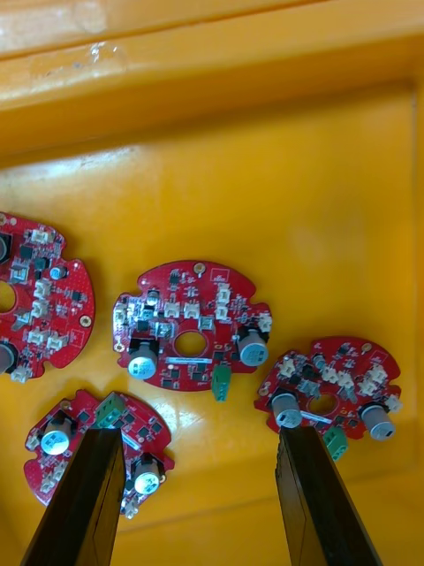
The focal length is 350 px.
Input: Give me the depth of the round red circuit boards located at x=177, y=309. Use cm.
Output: 19.0 cm
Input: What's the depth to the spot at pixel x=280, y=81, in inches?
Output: 5.8 in
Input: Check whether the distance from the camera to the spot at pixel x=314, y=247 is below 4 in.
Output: no
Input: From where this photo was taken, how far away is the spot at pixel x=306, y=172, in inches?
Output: 7.6 in
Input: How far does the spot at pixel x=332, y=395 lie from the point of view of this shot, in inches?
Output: 8.9 in
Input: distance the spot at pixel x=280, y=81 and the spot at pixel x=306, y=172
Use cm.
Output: 5.8 cm
